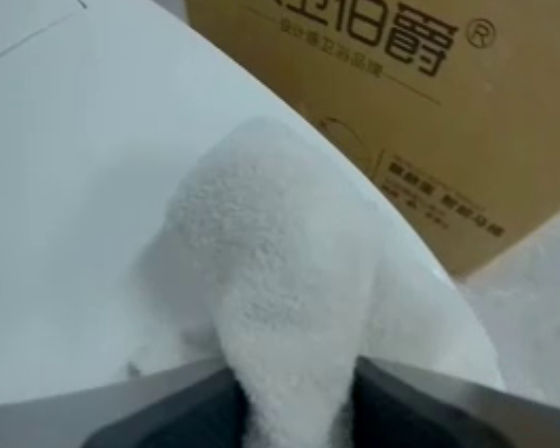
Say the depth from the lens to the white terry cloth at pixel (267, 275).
105 millimetres
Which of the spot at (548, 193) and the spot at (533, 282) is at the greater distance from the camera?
the spot at (533, 282)
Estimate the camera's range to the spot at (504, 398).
65 millimetres
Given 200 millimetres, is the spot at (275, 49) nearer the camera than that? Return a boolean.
false
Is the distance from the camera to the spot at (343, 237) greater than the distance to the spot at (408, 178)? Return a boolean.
false
